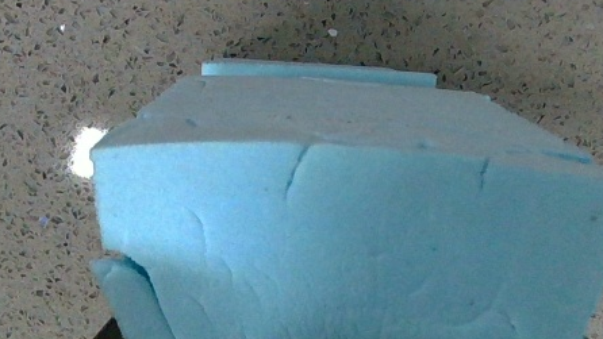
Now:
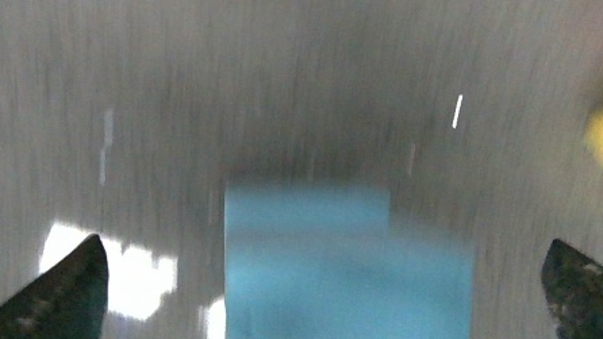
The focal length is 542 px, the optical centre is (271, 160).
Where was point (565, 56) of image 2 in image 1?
out of view
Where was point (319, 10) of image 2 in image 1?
out of view
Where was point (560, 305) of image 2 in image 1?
on the gripper
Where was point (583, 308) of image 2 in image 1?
on the gripper
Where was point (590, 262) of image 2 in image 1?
on the gripper
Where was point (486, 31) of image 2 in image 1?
out of view
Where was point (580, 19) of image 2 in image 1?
out of view
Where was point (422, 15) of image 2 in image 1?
out of view
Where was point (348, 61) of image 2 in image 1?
out of view
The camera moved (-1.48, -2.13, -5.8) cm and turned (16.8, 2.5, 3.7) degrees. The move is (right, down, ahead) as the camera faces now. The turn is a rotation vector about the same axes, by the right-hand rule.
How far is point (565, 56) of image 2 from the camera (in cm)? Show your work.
In image 1: out of view, so can't triangulate
Depth ≈ 27.2 cm
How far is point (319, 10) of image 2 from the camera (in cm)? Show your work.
In image 1: out of view, so can't triangulate
Depth ≈ 26.3 cm
